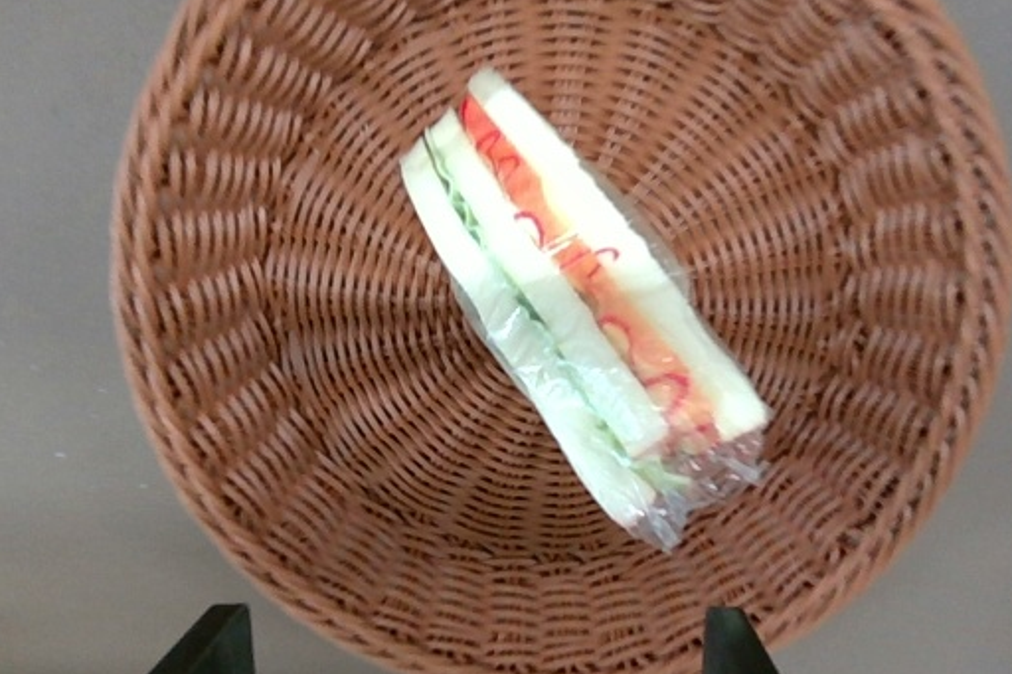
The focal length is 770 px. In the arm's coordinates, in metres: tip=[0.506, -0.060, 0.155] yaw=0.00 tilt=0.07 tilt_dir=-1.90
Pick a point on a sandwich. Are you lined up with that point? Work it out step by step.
Sandwich: pixel (578, 352)
Spot straight below the gripper: (515, 423)
Offset right in the picture: about 0.021 m
Offset up in the picture: about 0.049 m
Picture right, in the arm's axes = (cos(yaw), sin(yaw)) = (cos(0.00), sin(0.00)) = (1.000, 0.000)
Picture up, in the arm's axes = (-sin(yaw), cos(yaw)) = (0.000, 1.000)
Move = offset right * picture right + offset up * picture up = 0.021 * (1.000, 0.000) + 0.049 * (0.000, 1.000) = (0.021, 0.049) m
New position = tip + move = (0.506, -0.060) + (0.021, 0.049) = (0.527, -0.011) m
Distance to move = sqrt(0.021^2 + 0.049^2) = 0.053 m
Lined up (within 0.02 m)? 0.053 >= 0.02, so no
